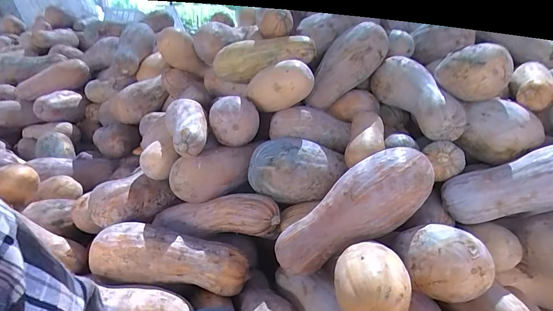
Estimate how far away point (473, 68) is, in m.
0.974
